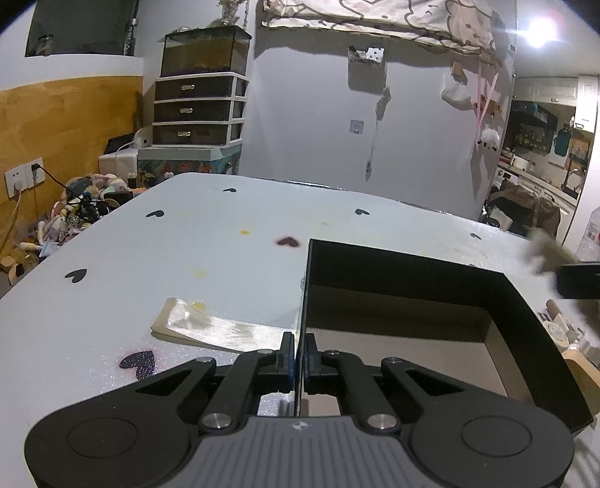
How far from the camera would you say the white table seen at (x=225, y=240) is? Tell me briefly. Somewhere near 33.6 cm.
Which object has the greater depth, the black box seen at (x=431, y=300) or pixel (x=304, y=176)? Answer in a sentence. Pixel (x=304, y=176) is farther.
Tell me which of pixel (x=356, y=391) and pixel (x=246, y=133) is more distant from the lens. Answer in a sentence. Pixel (x=246, y=133) sits farther back.
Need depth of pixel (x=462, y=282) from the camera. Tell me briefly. Roughly 22.7 cm.
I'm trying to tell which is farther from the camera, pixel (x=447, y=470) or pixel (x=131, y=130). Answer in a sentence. Pixel (x=131, y=130) is farther.
